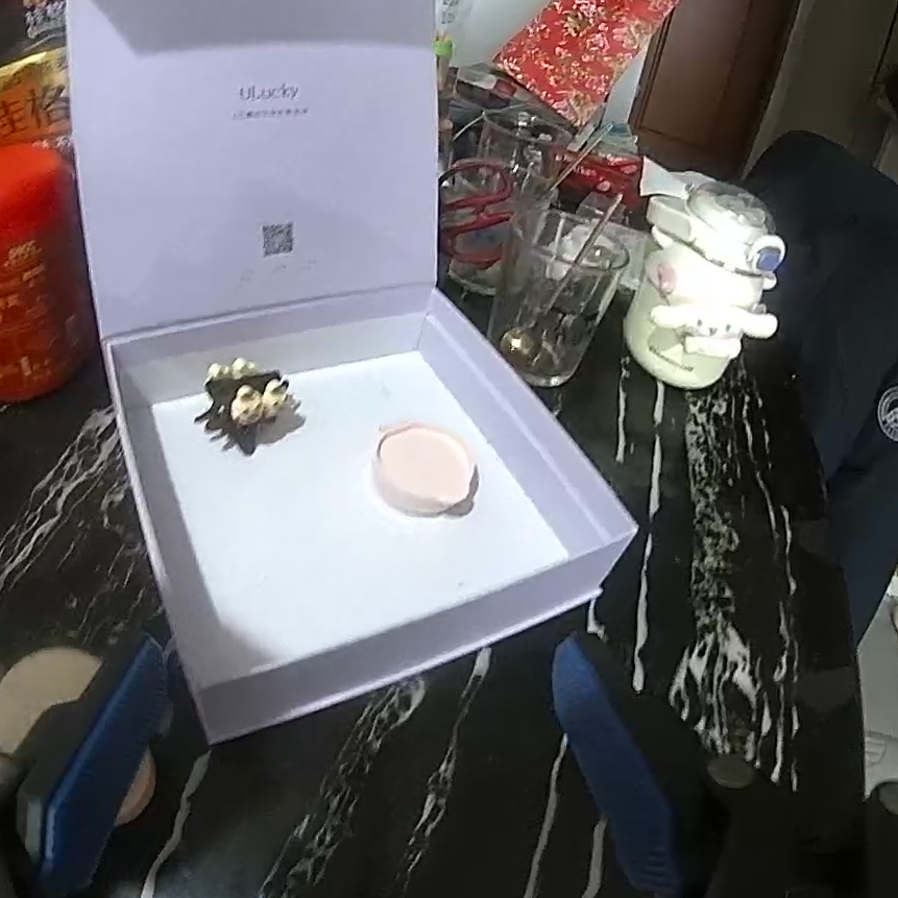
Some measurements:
Suppose the black-and-cream hair clip is dragged straight away from the white character mug. Which way does it move in the camera's view, right or left?
A) right
B) left
B) left
Which side of the black-and-cream hair clip needs a block so the white character mug can't slide sideways into it, left or right, from the camera's view?
A) right
B) left
A) right
Pulling the red tin seen at (5,285) toward the side edge of the photo it's closest to: left or right?
A) right
B) left
B) left
Is it true that the part of the red tin seen at (5,285) is anywhere but the left half of the image?
A) no
B) yes
A) no
